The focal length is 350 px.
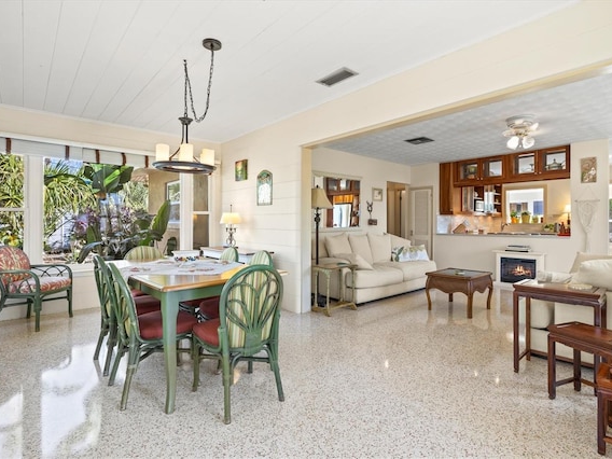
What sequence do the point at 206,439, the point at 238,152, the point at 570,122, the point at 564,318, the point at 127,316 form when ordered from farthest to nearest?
the point at 238,152, the point at 570,122, the point at 564,318, the point at 127,316, the point at 206,439

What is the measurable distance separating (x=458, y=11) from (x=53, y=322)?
523 centimetres

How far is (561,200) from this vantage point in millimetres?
7034

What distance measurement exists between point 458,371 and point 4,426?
315 cm

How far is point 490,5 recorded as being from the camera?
235cm

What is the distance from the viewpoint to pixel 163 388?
2652 millimetres

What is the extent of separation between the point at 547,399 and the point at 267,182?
4049mm

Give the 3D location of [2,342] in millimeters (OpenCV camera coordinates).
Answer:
(-3059, 1137, 3647)

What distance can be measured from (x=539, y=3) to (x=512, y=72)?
0.44m

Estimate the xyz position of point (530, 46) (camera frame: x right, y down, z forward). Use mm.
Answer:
(1633, -1326, 2513)

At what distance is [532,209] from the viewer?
296 inches

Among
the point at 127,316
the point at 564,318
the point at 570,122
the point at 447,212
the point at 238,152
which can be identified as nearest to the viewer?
the point at 127,316

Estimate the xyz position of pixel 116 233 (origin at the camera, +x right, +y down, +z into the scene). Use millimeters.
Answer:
(-2960, 60, 5614)

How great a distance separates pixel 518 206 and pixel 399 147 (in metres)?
3.57

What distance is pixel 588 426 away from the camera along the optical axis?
2.10 metres

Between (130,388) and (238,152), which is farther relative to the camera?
(238,152)

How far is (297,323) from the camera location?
14.1 ft

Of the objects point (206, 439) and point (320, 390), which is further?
point (320, 390)

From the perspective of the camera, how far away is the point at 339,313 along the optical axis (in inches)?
190

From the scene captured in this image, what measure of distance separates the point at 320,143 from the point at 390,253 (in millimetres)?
2938

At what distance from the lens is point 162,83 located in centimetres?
369

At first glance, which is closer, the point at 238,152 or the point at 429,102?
the point at 429,102

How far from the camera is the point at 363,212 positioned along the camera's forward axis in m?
7.06
